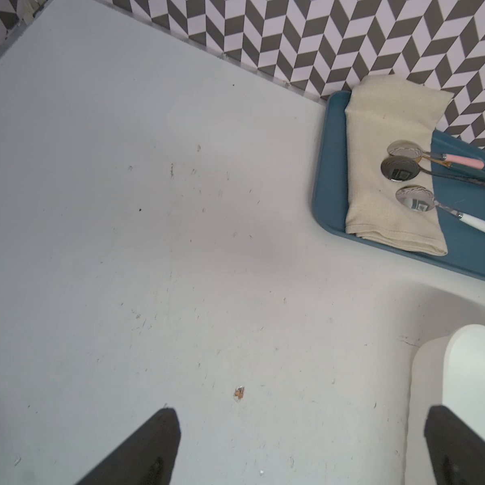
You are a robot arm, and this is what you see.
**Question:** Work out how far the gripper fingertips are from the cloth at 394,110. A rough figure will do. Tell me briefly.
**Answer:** 42 cm from the fingertips.

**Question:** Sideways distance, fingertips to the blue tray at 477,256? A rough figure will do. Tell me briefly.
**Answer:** That's 29 cm to the right.

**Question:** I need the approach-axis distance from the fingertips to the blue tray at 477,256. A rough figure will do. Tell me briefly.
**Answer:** About 29 cm, forward only.

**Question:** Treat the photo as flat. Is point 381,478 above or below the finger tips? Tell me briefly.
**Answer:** In the photo, point 381,478 is below the finger tips.

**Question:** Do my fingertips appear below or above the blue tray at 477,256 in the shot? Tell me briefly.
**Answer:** In the shot, the fingertips are below the blue tray at 477,256.

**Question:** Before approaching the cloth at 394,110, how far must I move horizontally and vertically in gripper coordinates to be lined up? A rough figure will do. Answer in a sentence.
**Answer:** Move the gripper 17 cm to the right and 8 cm up.

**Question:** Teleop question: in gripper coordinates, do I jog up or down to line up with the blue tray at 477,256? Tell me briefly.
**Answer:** It's down in the gripper's frame.

